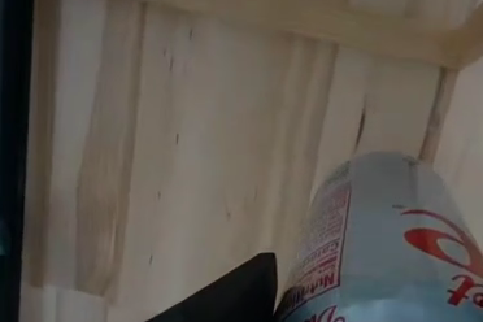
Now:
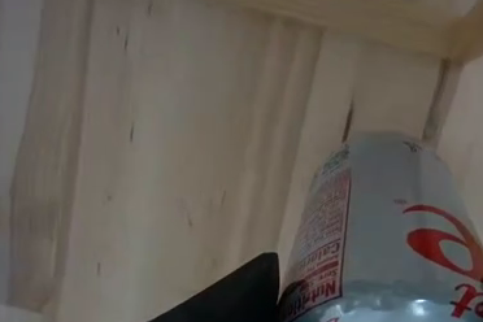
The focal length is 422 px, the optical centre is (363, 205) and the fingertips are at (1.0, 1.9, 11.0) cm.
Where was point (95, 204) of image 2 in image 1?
[147, 201]
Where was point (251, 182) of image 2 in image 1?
[278, 178]
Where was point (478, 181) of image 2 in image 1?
[475, 171]
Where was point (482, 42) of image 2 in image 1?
[473, 52]
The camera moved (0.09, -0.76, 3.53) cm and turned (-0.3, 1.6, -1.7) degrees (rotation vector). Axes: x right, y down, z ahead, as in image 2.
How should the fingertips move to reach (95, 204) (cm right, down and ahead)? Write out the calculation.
In image 1: (147, 201)
Lens distortion: small
Without the rotation = (147, 201) rotated by (0.3, -1.6, 1.7) degrees = (132, 192)
Parallax in x = 132 - 95 = 37 px
Pixels from centre = 132 - 363 = -231 px
Depth = (focal length × move right - pixels from centre × move ahead) / parallax = (422 × 0.09 - (-231) × 3.53) / 37 = (37.98 - (-815.43)) / 37 = 853.41 / 37 = 23.1 cm
Right of the camera ≈ -14.9 cm
Down from the camera ≈ -0.1 cm
Offset = (right, down, depth) - fingertips = (-14.9, -0.1, 23.1) - (1.0, 1.9, 11.0) = (-15.9, -2.0, 12.1) cm
Is that point where the fingertips would close? no
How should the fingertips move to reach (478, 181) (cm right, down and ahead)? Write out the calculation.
In image 1: (475, 171)
Lens distortion: small
Without the rotation = (475, 171) rotated by (0.3, -1.6, 1.7) degrees = (464, 172)
Parallax in x = 464 - 478 = -14 px
Pixels from centre = 464 - 363 = 101 px
Depth = (focal length × move right - pixels from centre × move ahead) / parallax = (422 × 0.09 - 101 × 3.53) / (-14) = (37.98 - 356.53) / (-14) = -318.55 / (-14) = 22.8 cm
Right of the camera = (x - centre x) × depth / focal length = (478 - 363) × 22.8 / 422 = 6.2 cm
Down from the camera = (y - centre y) × depth / focal length = (181 - 205) × 22.8 / 422 = -1.3 cm
Offset = (right, down, depth) - fingertips = (6.2, -1.3, 22.8) - (1.0, 1.9, 11.0) = (5.2, -3.2, 11.8) cm
Is that point where the fingertips would close? no
